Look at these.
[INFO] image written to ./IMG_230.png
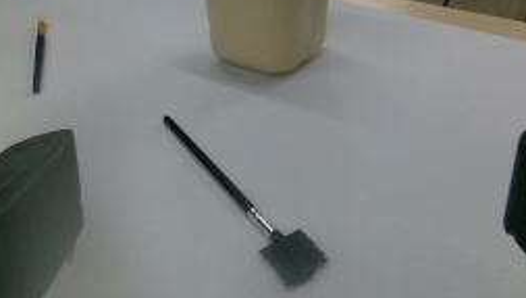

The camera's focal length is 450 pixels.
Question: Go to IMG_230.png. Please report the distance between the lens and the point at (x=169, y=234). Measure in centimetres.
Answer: Roughly 23.8 centimeters.

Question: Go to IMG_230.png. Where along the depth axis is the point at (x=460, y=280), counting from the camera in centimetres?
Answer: It's about 21.1 centimeters away.

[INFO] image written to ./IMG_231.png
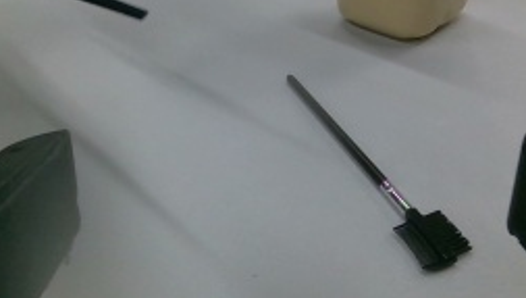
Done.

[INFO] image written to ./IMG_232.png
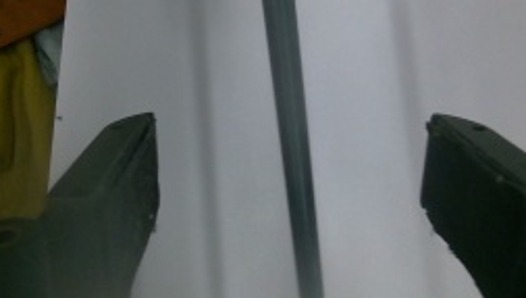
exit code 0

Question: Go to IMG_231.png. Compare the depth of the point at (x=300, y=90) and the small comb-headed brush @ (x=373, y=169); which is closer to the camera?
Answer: The small comb-headed brush @ (x=373, y=169) is the nearer one.

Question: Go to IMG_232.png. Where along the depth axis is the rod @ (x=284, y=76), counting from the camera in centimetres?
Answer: The rod @ (x=284, y=76) sits about 8.8 centimeters away.

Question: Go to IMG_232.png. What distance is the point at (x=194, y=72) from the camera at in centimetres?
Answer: Depth: 20.0 centimeters.

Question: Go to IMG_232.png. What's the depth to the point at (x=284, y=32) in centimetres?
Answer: It's 8.5 centimeters away.

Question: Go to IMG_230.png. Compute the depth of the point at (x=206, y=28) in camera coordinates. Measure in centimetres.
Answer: It's about 45.4 centimeters away.

